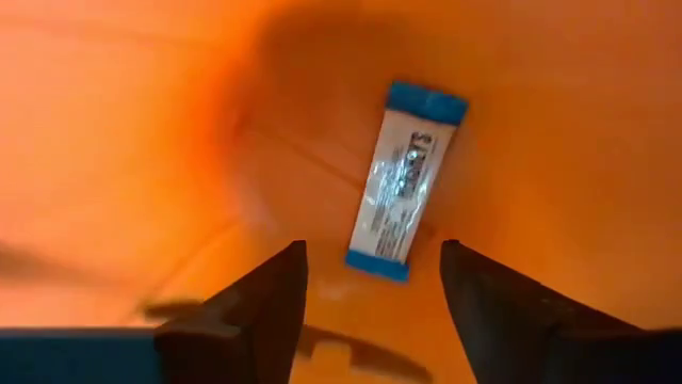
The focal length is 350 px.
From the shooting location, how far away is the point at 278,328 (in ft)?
0.25

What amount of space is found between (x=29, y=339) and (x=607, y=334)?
0.07 meters

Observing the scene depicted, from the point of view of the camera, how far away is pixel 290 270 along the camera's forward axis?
8.5cm

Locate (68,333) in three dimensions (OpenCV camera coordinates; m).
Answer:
(-0.029, 0.014, 0.035)

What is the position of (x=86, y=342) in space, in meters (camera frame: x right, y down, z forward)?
(-0.027, 0.015, 0.035)

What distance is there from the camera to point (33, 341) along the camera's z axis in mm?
35

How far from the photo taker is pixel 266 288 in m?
0.07

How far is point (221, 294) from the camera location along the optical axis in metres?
0.07

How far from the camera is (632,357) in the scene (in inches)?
1.70

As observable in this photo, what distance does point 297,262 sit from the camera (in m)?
0.09

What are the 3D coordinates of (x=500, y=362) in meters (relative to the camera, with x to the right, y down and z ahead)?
(0.033, 0.036, 0.073)

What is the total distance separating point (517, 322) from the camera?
67mm

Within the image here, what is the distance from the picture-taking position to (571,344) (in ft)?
0.17
